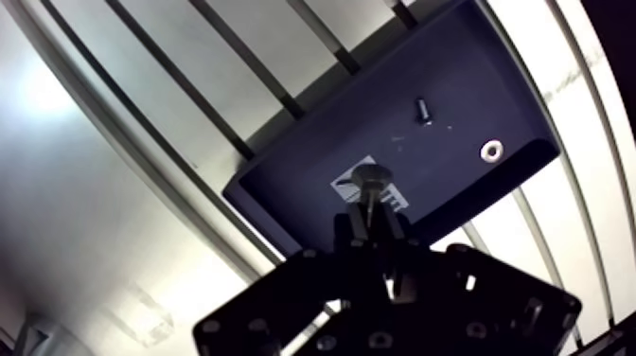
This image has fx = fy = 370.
> Depth of the point at (31, 180) from the viewer? [centimeters]
Maybe 30.1 cm.
> does the point at (410, 115) sit further than 38 cm away from the lens
No.
> Taking 10 cm as the threshold, is the point at (542, 250) beyond it from the camera?
Yes.
> distance the point at (156, 289) and the point at (591, 328)
[centimeters]
49.7 cm or so.
> What is the distance between the point at (410, 115) and the point at (542, 250), measured point to point? [centimeters]
19.0 cm
> At what distance from the camera does the point at (242, 236) appear? [centimeters]
Close to 30.5 cm.
